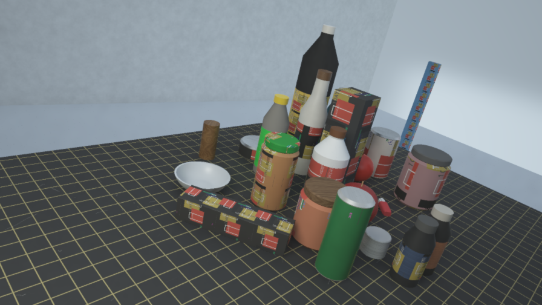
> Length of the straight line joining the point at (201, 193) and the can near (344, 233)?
roughly 240mm
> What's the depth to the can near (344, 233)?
roughly 524mm
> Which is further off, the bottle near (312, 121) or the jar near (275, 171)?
the bottle
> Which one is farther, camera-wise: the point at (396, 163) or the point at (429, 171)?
the point at (396, 163)
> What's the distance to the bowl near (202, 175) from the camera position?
roughly 749mm
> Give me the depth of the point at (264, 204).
roughly 687mm
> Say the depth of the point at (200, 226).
roughly 609mm
